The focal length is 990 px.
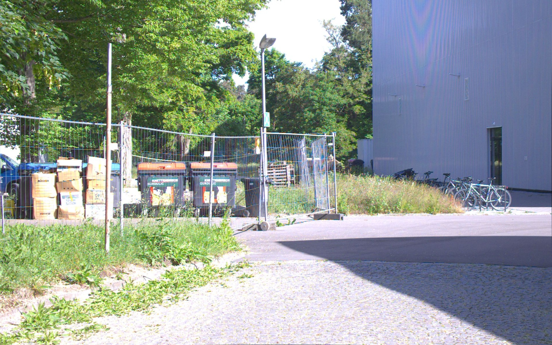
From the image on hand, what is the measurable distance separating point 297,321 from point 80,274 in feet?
11.4

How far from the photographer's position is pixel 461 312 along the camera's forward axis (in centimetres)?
962

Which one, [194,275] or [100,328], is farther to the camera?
[194,275]

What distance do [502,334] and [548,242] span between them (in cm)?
969

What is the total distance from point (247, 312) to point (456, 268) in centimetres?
466

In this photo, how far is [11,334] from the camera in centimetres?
882

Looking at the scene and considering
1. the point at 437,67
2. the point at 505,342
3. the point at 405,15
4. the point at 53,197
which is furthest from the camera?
the point at 405,15

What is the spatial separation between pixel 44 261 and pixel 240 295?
2.27 meters

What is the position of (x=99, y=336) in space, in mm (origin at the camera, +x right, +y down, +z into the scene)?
(-1503, 1437, 8489)

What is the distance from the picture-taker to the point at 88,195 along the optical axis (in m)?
24.8

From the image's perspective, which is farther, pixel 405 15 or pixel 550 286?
pixel 405 15

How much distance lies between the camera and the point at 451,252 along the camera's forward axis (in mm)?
15527

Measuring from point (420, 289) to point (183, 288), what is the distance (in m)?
2.80

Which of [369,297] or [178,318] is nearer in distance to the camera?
[178,318]

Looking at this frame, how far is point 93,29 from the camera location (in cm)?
2798

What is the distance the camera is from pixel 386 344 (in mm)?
7975

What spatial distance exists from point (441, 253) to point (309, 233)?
4.91 meters

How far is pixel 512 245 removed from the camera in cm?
1703

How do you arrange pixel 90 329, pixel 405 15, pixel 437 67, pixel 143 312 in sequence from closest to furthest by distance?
pixel 90 329 < pixel 143 312 < pixel 437 67 < pixel 405 15

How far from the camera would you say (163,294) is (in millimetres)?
11173

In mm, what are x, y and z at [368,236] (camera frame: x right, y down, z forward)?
(1794, 1273, 18787)

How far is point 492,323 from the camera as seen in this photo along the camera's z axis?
29.9ft

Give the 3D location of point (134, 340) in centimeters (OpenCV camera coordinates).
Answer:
(-118, 144, 834)
